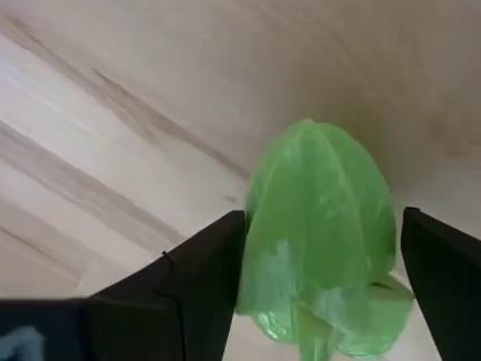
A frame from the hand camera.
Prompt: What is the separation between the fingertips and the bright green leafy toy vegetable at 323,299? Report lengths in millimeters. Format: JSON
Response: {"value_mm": 24}

